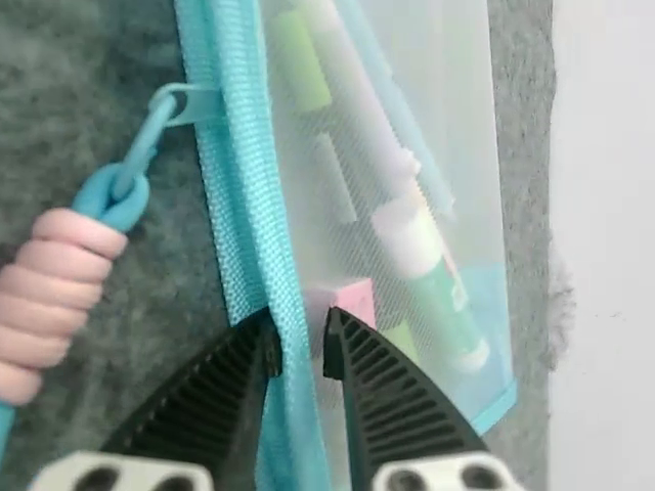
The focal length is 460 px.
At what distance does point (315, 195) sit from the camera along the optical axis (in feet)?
0.46

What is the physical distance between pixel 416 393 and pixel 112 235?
6.7cm

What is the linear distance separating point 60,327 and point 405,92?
0.14 metres

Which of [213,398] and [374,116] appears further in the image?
[374,116]

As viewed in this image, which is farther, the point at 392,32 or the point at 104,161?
the point at 392,32

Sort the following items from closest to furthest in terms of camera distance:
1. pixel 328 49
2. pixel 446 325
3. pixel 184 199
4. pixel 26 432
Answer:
1. pixel 26 432
2. pixel 184 199
3. pixel 328 49
4. pixel 446 325

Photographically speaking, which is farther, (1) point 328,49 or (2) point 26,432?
(1) point 328,49

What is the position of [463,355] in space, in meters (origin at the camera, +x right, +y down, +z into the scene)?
(0.059, 0.051, 0.217)

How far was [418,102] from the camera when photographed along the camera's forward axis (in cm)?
18.4

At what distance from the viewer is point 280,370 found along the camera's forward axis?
0.12m

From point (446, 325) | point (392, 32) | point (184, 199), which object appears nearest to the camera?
point (184, 199)

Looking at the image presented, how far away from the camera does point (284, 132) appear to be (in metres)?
0.13

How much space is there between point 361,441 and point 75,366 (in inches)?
2.25

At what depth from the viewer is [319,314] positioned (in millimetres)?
140

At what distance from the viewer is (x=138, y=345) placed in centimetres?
10.0

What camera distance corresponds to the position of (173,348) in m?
0.11

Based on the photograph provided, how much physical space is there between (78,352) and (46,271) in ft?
0.07

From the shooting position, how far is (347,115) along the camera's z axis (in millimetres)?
151

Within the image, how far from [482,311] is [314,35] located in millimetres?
157

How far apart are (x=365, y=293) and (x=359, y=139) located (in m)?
0.05

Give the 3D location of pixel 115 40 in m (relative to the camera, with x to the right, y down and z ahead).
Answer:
(-0.045, -0.042, 0.094)

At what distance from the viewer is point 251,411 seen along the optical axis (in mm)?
93

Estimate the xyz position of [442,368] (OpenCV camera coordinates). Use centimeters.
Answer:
(4.6, 5.4, 20.2)
